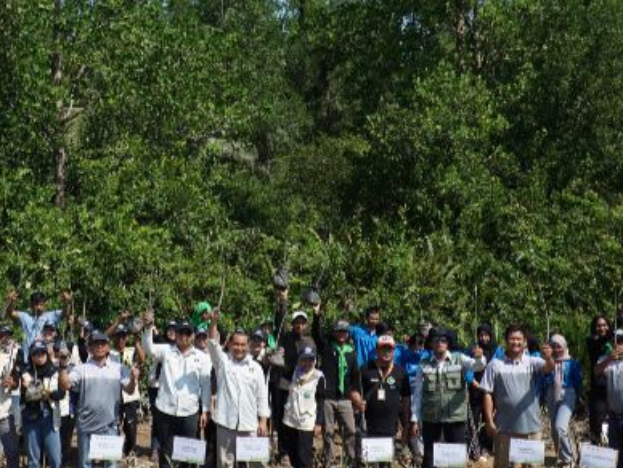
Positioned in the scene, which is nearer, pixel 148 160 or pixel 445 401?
pixel 445 401

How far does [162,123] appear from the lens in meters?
18.0

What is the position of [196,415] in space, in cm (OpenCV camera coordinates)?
(-104, 163, 974)

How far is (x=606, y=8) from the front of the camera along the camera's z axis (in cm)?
2126

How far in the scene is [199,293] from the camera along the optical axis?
1602 centimetres

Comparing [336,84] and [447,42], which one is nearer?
[447,42]

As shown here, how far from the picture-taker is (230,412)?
961cm

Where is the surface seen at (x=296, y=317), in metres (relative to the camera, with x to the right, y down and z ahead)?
(-0.15, 0.79, 10.31)

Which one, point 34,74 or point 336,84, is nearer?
point 34,74

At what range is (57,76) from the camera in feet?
57.6

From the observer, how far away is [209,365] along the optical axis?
9.81 meters

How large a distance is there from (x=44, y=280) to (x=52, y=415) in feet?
18.3

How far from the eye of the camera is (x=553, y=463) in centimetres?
1144

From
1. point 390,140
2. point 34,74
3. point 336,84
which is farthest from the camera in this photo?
point 336,84

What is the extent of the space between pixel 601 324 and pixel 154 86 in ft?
28.4

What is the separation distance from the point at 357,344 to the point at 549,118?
1226 cm

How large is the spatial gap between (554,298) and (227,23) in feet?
61.6

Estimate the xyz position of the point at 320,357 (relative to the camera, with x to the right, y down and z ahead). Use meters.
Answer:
(0.08, 1.16, 10.29)

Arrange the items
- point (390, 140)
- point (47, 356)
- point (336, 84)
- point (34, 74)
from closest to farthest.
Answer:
1. point (47, 356)
2. point (34, 74)
3. point (390, 140)
4. point (336, 84)

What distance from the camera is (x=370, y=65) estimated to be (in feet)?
72.3

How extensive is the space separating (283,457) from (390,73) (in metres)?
11.9

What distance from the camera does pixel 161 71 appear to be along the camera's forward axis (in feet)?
57.7

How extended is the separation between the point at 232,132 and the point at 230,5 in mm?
16590
